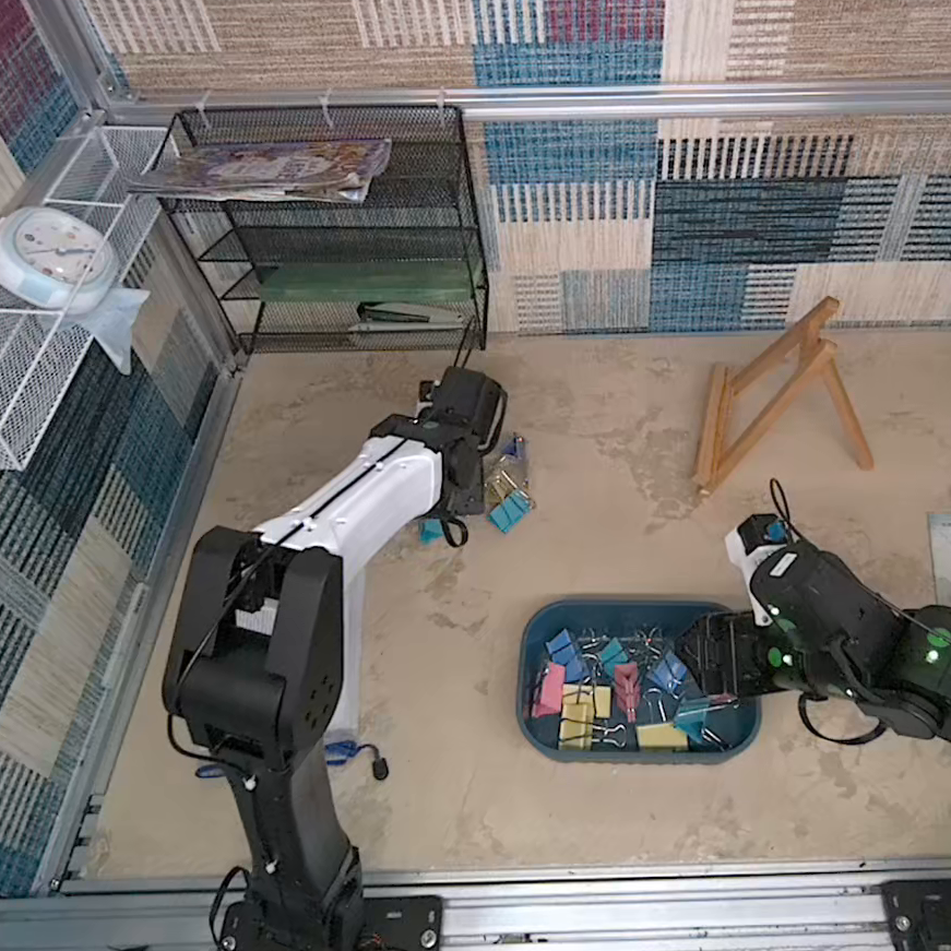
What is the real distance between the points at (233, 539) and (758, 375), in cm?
71.6
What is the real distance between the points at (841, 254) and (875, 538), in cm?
40.7
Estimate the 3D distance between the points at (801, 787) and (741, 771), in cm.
6.3
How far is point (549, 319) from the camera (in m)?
1.240
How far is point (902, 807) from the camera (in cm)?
82.2
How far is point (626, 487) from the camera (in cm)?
106.7
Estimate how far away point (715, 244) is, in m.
1.149
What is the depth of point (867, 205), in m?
1.106
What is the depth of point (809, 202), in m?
1.101
